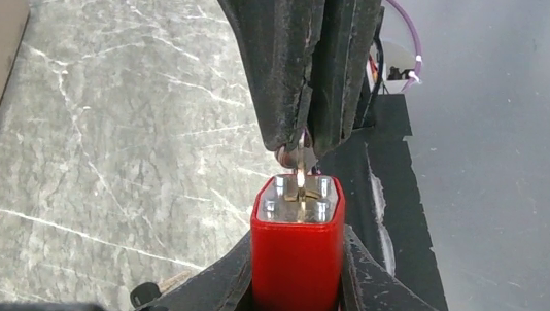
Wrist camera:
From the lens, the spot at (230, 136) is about 22 inches away.
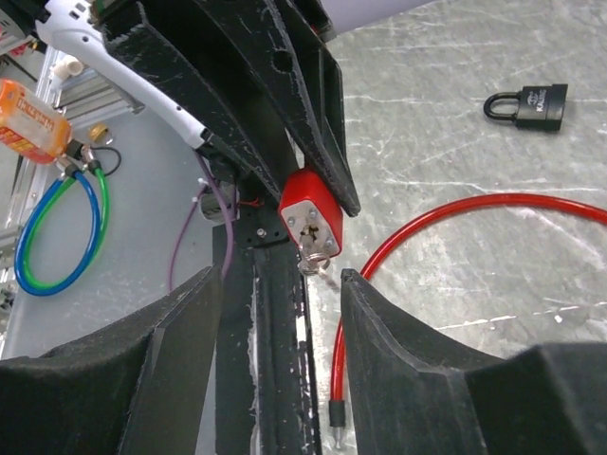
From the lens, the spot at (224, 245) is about 23 inches away.
